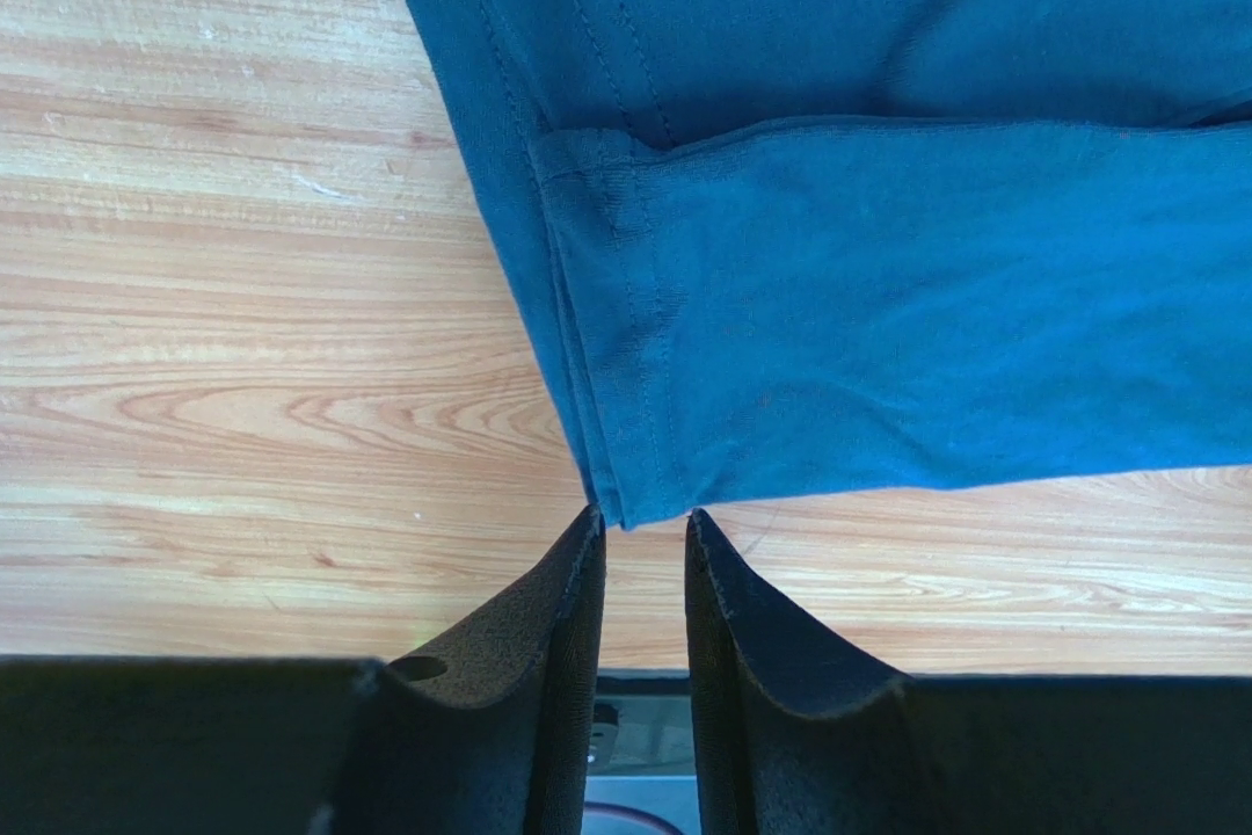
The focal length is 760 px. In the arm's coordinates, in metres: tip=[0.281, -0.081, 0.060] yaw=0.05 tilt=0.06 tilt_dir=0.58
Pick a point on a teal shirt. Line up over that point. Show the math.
Teal shirt: pixel (976, 297)
Going straight down, the gripper lands at: (637, 380)
Error right in the image ≈ 0.077 m
Error up in the image ≈ 0.017 m
Image right, in the arm's axes = (cos(yaw), sin(yaw)) = (cos(0.05), sin(0.05)) = (0.999, 0.050)
Image up, in the arm's axes = (-sin(yaw), cos(yaw)) = (-0.050, 0.999)
Move = error right * image right + error up * image up = 0.077 * (0.999, 0.050) + 0.017 * (-0.050, 0.999) = (0.076, 0.021) m
Goal = tip + move = (0.281, -0.081) + (0.076, 0.021) = (0.357, -0.060) m
Distance to move = sqrt(0.076^2 + 0.021^2) = 0.079 m
Lined up before the move (within 0.02 m)? 0.079 >= 0.02, so no
